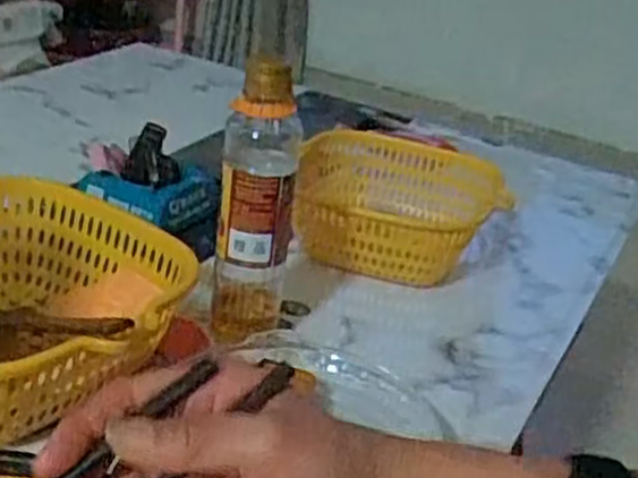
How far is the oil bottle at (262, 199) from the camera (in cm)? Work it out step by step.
Edges: (268, 55), (239, 341)
Real size ~ 21.5 cm
Size in pixels = sqrt((268 - 239)**2 + (341 - 55)**2) = 287 px
Focal length ~ 890 px
Depth = focal length * real size / size in pixels = 890 * 21.5 / 287 = 66.7 cm
